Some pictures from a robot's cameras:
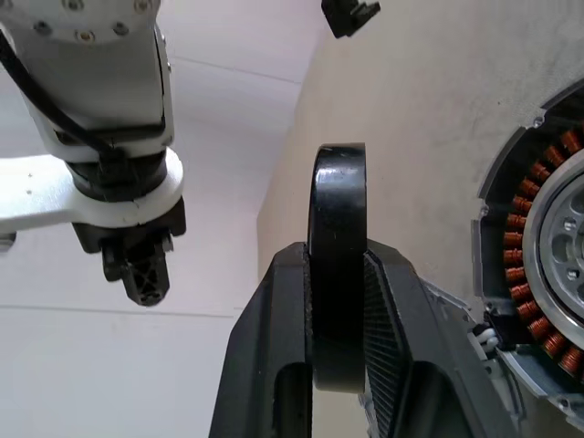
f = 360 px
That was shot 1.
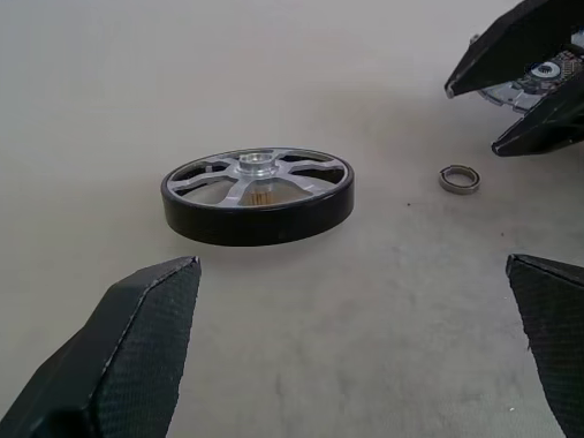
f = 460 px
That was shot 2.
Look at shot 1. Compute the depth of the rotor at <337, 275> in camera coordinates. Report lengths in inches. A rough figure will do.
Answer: Approx. 3 inches
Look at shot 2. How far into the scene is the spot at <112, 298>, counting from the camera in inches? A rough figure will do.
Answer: Approx. 3 inches
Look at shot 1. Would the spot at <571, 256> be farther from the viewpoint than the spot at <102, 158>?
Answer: No
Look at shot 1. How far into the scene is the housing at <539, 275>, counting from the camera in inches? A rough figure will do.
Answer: Approx. 5 inches
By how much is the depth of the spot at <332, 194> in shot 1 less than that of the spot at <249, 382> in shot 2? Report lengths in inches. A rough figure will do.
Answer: 2 inches
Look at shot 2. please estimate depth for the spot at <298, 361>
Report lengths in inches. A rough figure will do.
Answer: Approx. 6 inches
